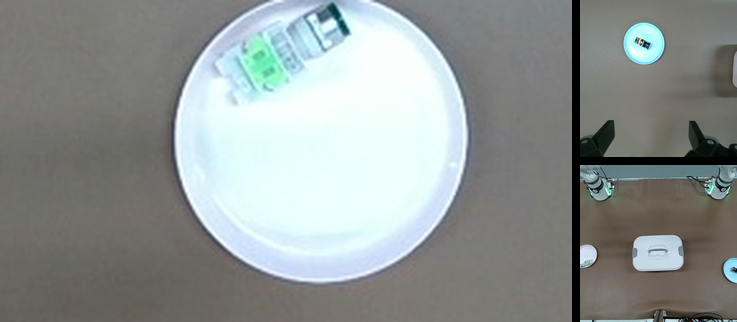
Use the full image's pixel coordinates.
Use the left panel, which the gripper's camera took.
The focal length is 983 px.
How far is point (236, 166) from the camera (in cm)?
63.7
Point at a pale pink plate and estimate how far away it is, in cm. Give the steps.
Location: (330, 193)
Opposite edges: (176, 137), (466, 137)
Size in pixels = 466 - 176 = 290 px
Actual size ≈ 18.5 cm
Depth = focal length * actual size / size in pixels = 983 * 18.5 / 290 = 62.7 cm
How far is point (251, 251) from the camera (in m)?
0.636
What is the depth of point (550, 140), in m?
0.634
